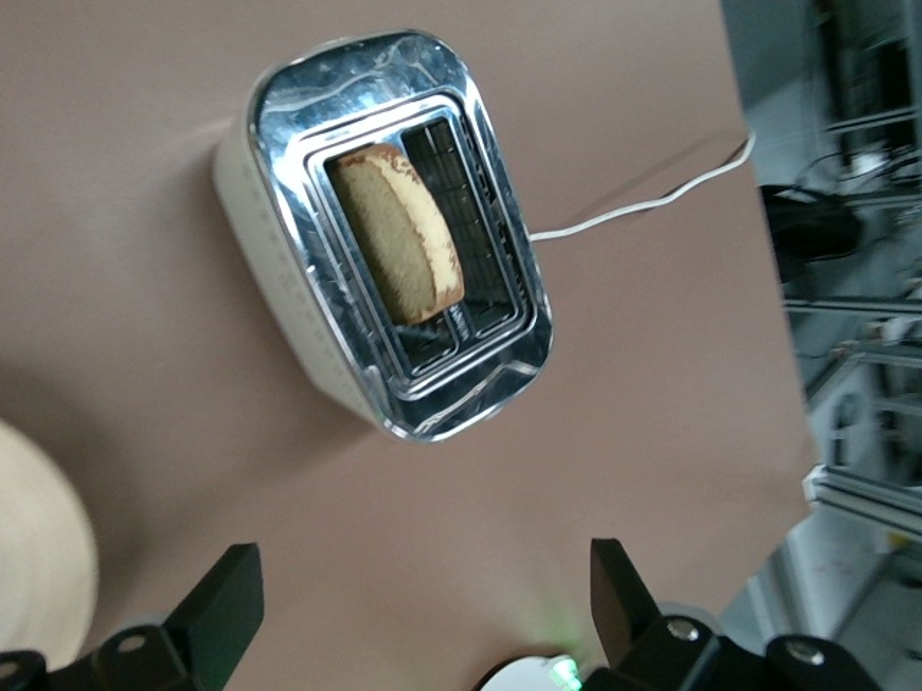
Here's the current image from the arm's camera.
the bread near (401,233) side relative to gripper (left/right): left
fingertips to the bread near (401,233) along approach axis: 16 cm
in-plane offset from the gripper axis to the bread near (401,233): left 2 cm / up 11 cm
